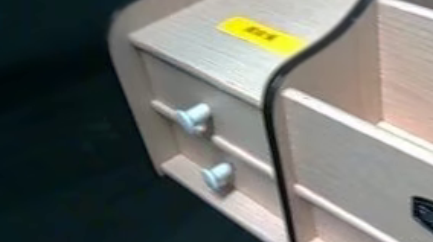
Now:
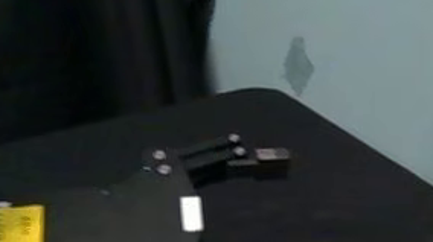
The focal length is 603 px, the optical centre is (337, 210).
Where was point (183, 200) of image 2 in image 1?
out of view
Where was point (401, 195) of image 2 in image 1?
out of view
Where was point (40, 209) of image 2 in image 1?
out of view
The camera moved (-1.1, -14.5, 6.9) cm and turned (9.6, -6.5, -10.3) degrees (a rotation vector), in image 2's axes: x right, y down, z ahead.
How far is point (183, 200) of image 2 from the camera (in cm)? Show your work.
Match in image 1: out of view, so can't triangulate
Depth ≈ 29.2 cm
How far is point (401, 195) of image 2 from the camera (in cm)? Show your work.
Match in image 1: out of view, so can't triangulate
Depth ≈ 56.7 cm
